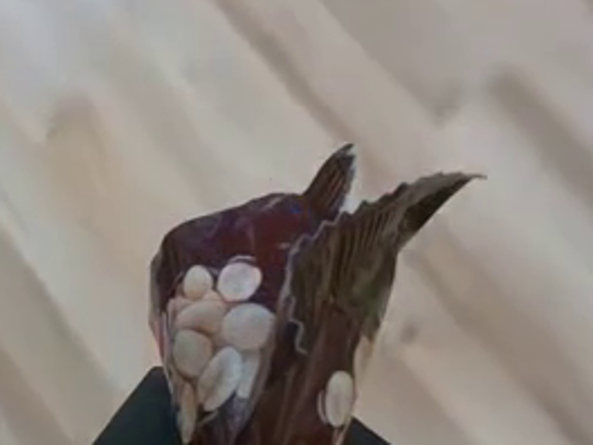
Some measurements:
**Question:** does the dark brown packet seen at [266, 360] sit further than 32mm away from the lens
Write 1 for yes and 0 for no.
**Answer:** 1

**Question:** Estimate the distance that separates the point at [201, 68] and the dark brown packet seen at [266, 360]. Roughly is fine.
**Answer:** 360mm

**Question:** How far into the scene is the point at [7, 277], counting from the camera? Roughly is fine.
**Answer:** 422mm

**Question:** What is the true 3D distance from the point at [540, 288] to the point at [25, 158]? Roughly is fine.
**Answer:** 292mm

